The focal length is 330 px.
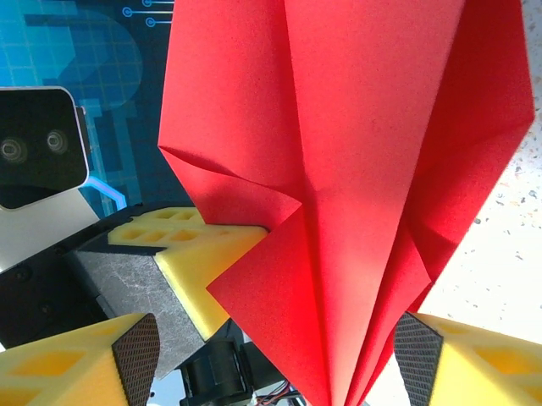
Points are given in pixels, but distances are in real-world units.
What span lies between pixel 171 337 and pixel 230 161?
2.52 inches

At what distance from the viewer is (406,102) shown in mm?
71

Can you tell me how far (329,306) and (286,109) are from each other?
0.068 meters

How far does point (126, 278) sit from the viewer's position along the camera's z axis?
0.369ft

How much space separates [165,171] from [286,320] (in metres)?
0.622

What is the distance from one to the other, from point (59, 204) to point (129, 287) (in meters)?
0.061

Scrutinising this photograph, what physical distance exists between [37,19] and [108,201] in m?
0.341

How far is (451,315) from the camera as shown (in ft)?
0.628

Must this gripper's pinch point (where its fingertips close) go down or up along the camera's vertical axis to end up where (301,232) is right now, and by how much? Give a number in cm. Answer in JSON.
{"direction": "up", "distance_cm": 2.6}

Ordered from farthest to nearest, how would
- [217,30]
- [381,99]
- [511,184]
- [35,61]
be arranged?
[35,61]
[511,184]
[217,30]
[381,99]

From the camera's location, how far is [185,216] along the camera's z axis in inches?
5.57

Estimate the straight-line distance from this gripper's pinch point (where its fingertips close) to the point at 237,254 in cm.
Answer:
3.0

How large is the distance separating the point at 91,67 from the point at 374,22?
2.267 feet

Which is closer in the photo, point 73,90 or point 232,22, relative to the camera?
point 232,22

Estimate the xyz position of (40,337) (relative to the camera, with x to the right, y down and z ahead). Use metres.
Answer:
(-0.081, 0.046, 0.114)

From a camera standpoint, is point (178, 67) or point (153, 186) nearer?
point (178, 67)

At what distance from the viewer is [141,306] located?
11.4cm

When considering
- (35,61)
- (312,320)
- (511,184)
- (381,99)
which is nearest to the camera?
(381,99)

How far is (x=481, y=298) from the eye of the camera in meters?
0.171

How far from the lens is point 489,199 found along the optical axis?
0.158m

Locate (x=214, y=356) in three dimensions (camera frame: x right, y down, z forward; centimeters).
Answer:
(-7.3, 19.1, 41.9)

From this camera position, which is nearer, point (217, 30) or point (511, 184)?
point (217, 30)

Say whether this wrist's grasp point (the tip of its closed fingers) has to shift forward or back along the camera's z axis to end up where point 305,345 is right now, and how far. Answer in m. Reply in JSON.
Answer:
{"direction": "forward", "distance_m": 0.027}

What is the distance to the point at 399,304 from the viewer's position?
100 millimetres

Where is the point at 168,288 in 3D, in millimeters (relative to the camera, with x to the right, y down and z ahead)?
(-34, 27, 108)

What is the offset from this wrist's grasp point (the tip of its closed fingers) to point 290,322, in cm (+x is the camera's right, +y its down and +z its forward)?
(0.5, 0.7, 2.4)

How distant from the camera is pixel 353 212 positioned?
93 millimetres
